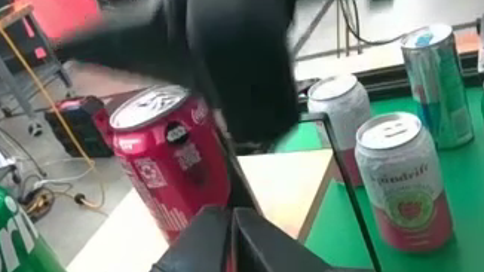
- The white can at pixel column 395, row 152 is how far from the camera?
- approx. 15.7 inches
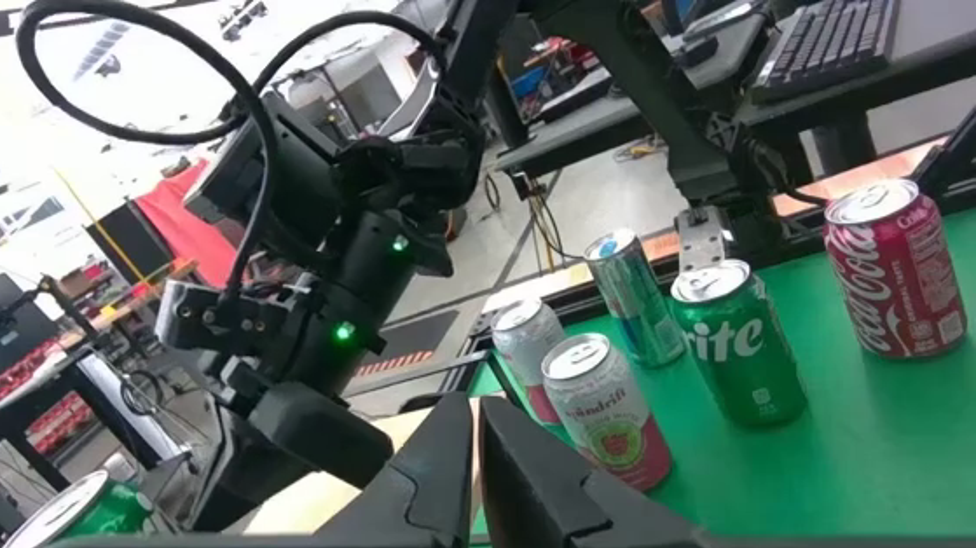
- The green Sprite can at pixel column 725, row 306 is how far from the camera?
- approx. 15.6 inches
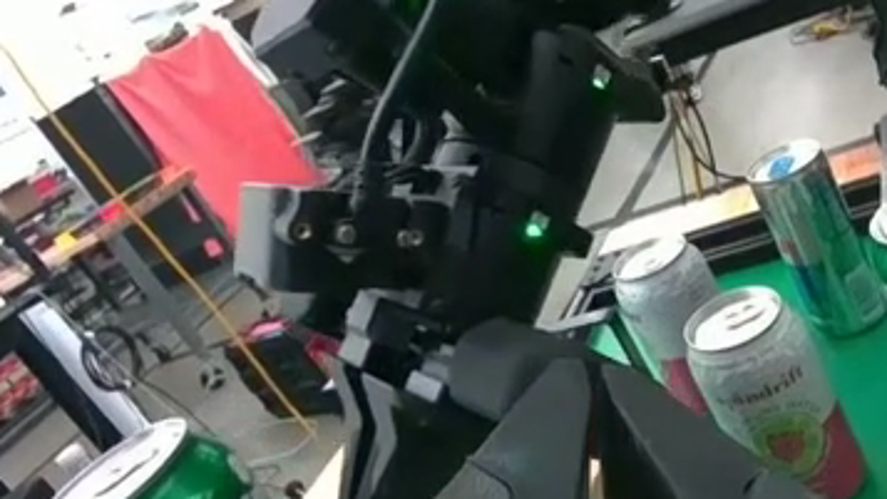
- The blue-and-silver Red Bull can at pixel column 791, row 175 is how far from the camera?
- approx. 20.9 inches
